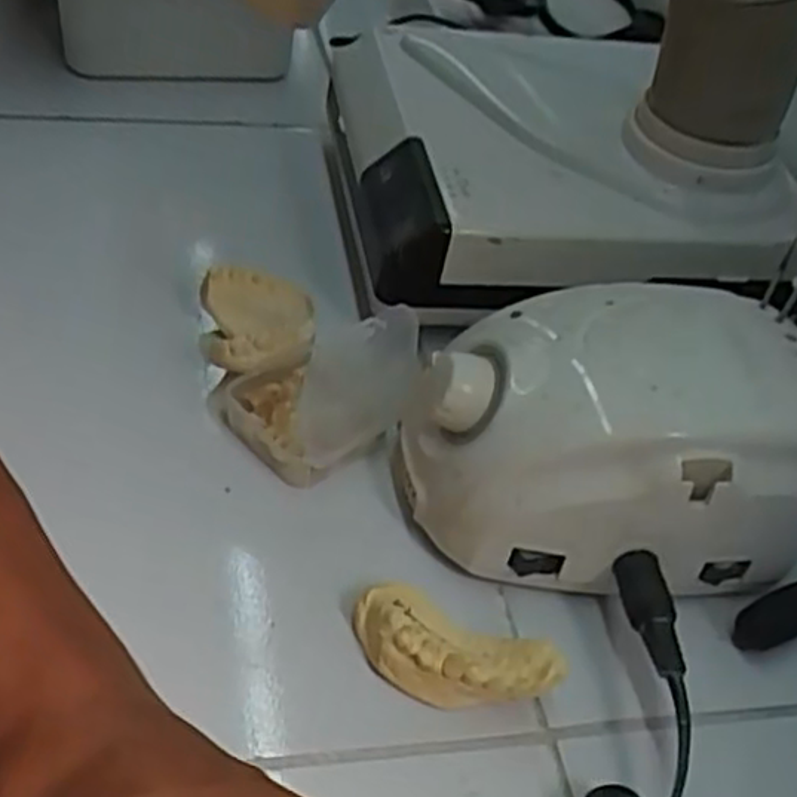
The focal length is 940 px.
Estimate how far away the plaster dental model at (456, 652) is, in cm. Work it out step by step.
Edge pixels: (354, 603), (555, 685)
Actual size ≈ 7.4 cm
Size in pixels = √((555 - 354)² + (685 - 603)²) = 217 px
Distance = focal length × actual size / size in pixels = 940 × 7.4 / 217 = 32.1 cm
